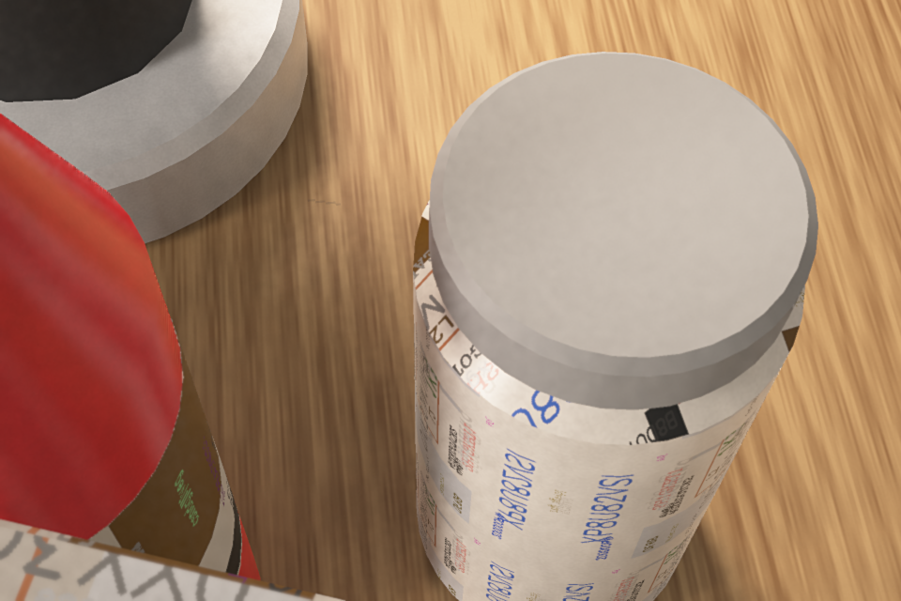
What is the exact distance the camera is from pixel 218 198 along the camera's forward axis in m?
0.347

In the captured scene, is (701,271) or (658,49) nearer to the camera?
(701,271)

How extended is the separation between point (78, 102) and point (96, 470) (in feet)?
0.569

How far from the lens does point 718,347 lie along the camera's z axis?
0.602 feet

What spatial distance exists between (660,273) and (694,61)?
8.22 inches

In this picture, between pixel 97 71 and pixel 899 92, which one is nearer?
pixel 97 71

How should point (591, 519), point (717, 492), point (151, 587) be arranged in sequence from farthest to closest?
point (717, 492)
point (591, 519)
point (151, 587)

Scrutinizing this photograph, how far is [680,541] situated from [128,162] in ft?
0.526

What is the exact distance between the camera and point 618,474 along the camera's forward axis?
207 millimetres

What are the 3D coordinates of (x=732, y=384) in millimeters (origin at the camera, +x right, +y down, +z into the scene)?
(43, 13, 199)

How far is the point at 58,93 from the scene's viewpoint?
32.5cm

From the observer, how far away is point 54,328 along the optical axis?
160mm

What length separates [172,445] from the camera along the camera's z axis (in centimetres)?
19.8

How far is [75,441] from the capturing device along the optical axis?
169 mm

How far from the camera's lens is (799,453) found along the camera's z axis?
32.2cm

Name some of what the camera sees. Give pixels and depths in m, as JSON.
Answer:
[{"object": "jar", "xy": [597, 321], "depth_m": 0.185}]

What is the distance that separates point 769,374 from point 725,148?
35 mm

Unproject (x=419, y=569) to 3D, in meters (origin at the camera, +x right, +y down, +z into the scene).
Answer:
(-0.007, 0.063, 0.305)
